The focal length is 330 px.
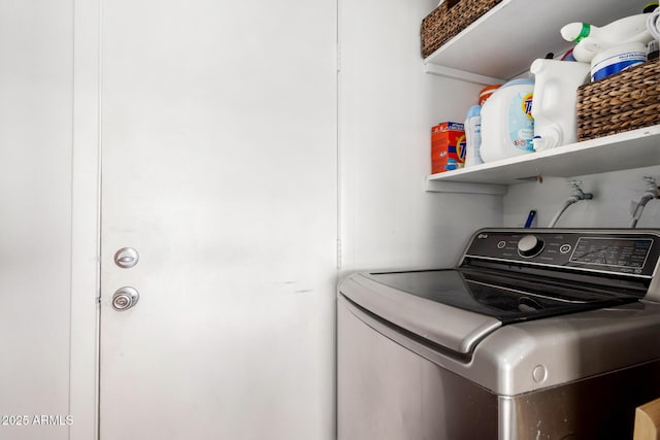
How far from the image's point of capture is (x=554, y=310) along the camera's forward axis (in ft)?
1.98

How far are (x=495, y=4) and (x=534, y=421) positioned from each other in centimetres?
116

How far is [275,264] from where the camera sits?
114 centimetres

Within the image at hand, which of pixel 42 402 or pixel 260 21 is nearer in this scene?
pixel 42 402

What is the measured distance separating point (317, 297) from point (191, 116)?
29.5 inches

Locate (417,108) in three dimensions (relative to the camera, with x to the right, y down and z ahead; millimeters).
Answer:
(360, -461, 1355)

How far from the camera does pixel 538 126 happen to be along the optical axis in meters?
0.96

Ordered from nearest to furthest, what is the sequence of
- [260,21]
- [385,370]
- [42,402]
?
[385,370] < [42,402] < [260,21]

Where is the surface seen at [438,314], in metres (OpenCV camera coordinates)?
(0.21, 0.18, 0.62)

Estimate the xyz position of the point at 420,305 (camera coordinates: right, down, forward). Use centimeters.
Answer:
(19, 18, 68)

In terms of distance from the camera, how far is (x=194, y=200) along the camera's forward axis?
1.06 meters

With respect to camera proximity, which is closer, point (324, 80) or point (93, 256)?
point (93, 256)

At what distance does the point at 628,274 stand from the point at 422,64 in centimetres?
103

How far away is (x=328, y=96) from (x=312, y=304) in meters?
0.77

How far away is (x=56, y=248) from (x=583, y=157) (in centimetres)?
154

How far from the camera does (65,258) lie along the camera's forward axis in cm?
96

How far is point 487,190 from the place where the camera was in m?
1.48

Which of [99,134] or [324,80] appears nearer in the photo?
[99,134]

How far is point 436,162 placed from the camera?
4.41 feet

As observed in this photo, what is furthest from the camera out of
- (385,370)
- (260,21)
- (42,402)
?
(260,21)

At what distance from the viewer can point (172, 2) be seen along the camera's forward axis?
3.45ft

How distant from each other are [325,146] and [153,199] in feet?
1.98

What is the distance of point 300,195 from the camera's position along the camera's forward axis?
118 cm
